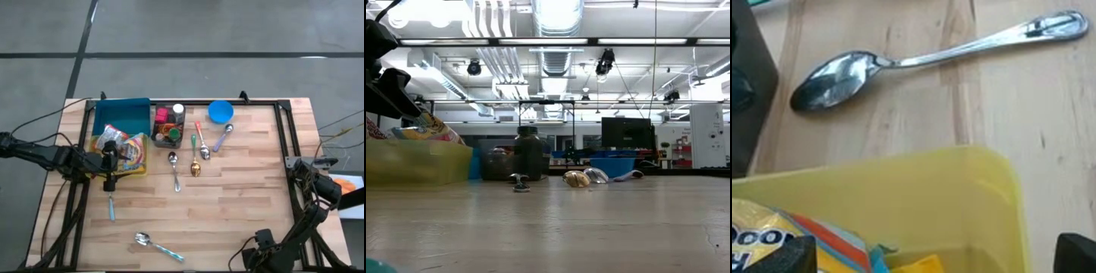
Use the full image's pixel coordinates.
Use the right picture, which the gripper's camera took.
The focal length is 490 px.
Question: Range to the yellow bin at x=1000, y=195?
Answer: 18.1 centimeters.

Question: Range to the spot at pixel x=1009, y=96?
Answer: 26.9 centimeters.

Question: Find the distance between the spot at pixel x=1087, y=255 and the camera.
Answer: 9.2 centimeters.

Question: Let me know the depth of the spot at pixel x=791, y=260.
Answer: 8.7 centimeters.

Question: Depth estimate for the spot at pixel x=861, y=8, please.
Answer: 34.3 centimeters.

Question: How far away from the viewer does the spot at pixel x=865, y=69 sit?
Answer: 29.0 centimeters.

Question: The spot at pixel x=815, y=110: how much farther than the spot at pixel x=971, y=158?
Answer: 11.4 centimeters.

